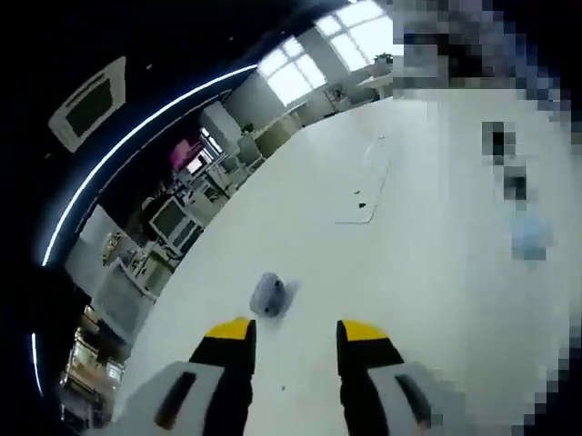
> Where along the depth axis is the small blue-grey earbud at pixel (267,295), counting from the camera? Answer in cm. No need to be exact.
21
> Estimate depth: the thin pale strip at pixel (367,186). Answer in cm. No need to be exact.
28
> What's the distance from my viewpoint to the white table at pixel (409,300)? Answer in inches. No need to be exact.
5
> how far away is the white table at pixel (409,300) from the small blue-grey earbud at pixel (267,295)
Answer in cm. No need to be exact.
15
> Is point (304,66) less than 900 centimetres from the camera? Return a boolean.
true
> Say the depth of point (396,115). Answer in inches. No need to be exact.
17
